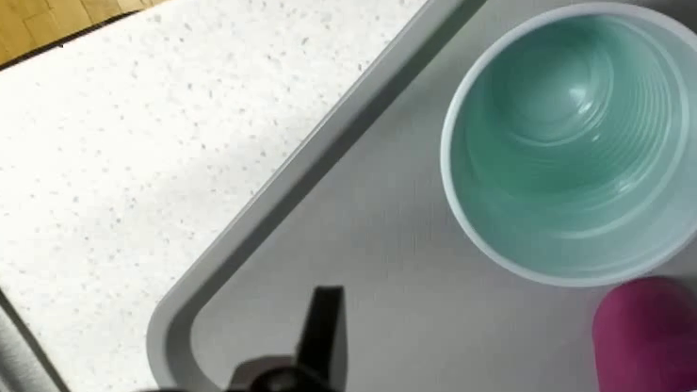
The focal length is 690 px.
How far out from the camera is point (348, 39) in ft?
1.101

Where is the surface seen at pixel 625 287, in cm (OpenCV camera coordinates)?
(14.5, 4.8, 34.8)

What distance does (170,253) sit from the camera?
0.390m

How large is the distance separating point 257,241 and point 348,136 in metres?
0.079

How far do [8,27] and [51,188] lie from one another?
1019mm

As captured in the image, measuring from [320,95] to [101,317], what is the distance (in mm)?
189

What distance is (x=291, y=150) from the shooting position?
35.9 centimetres

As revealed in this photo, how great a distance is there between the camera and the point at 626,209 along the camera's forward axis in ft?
0.841

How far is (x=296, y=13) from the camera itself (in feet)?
1.099

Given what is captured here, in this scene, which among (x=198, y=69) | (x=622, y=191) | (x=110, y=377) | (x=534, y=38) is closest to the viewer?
(x=622, y=191)

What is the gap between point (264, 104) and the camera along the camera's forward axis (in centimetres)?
35.3

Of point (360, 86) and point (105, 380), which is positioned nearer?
point (360, 86)

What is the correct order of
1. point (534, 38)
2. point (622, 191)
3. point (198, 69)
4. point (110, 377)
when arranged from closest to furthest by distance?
point (622, 191)
point (534, 38)
point (198, 69)
point (110, 377)

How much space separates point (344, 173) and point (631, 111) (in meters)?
0.142

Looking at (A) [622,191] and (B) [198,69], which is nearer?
(A) [622,191]

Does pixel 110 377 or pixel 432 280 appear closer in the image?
pixel 432 280

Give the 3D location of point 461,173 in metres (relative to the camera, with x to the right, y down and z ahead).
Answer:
(0.039, -0.008, 0.237)

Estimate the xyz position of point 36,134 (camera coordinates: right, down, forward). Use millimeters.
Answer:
(-162, -32, 378)

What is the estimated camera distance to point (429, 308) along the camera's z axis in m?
0.375

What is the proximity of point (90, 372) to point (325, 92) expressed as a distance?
0.752ft

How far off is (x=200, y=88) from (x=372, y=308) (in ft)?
0.483

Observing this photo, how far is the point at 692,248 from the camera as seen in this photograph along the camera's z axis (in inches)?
13.37

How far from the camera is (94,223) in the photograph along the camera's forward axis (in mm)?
391
